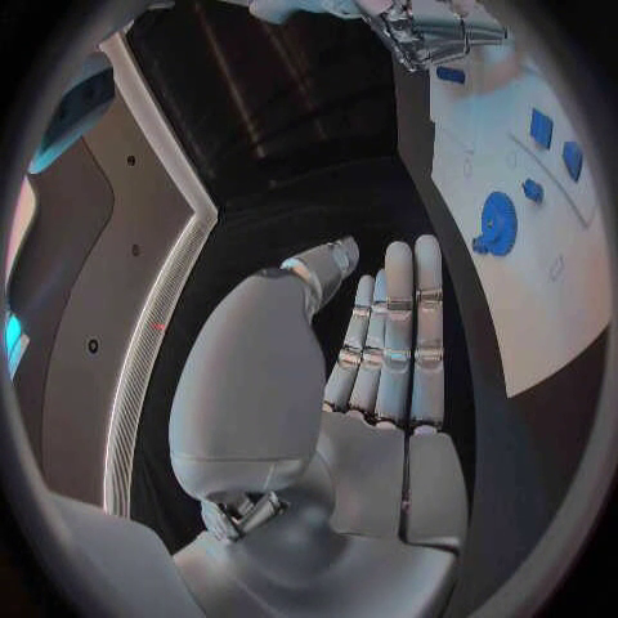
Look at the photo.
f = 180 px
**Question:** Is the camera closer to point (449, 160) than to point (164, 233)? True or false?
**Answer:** True

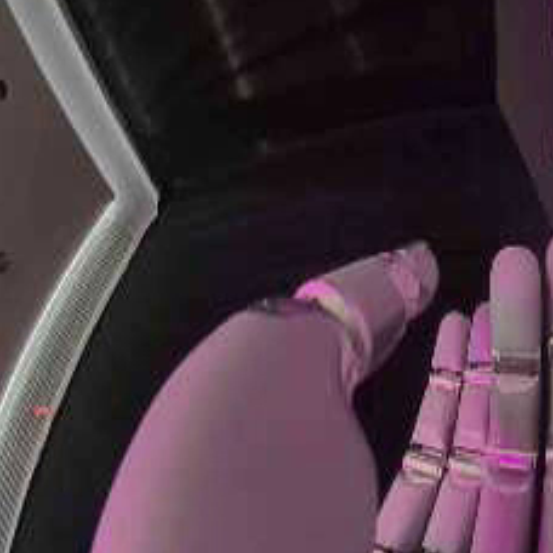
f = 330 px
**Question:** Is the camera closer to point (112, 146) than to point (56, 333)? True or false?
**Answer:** False

